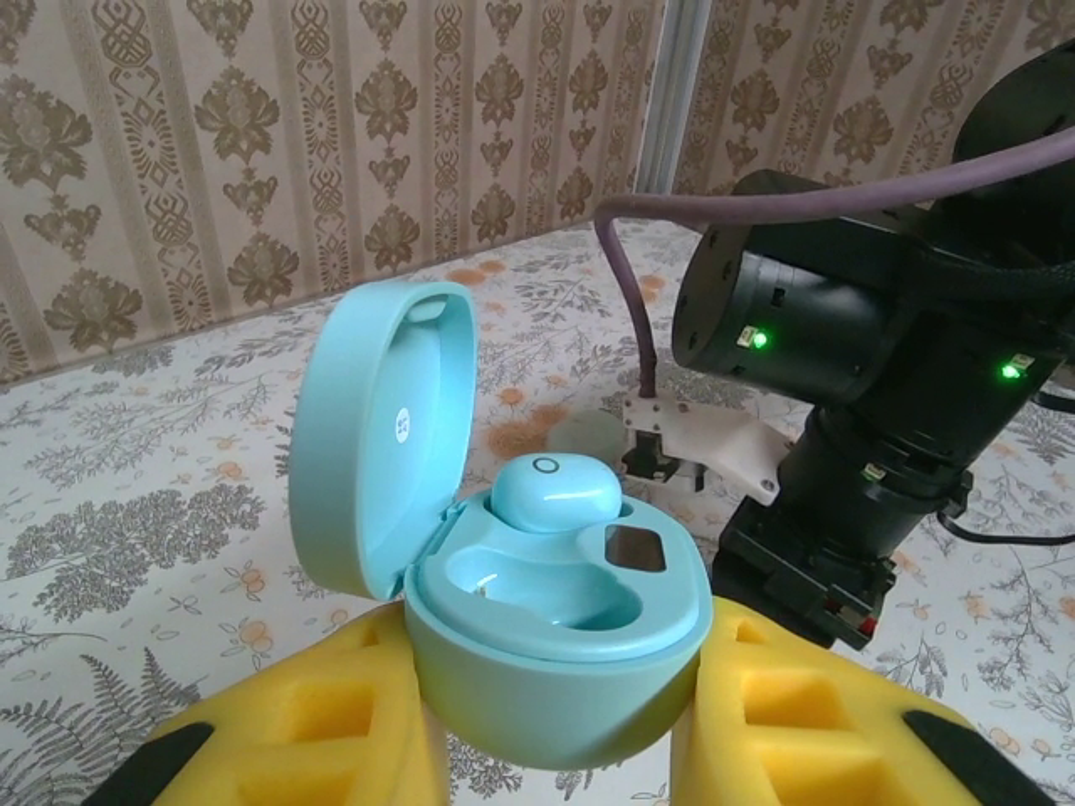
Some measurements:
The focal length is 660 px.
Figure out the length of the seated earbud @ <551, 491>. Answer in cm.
2.1 centimeters
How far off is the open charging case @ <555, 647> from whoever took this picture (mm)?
67 millimeters
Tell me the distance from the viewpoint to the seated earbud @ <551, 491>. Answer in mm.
99 millimeters
